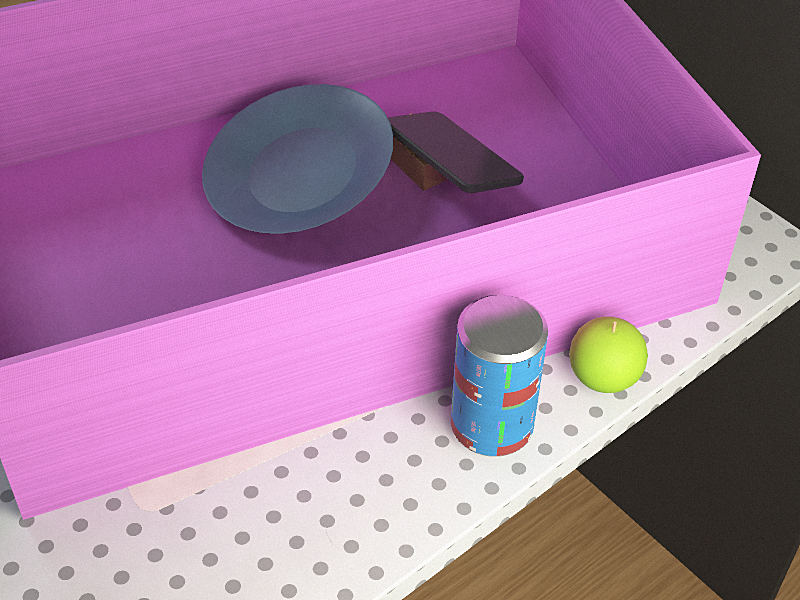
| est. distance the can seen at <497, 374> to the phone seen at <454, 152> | 0.310 m |
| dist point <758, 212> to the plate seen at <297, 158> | 0.432 m |
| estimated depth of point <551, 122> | 1.269 m |
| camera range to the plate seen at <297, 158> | 1.201 m |
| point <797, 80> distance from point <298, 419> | 0.673 m |
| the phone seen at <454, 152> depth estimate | 1.167 m |
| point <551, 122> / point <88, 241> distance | 0.462 m |
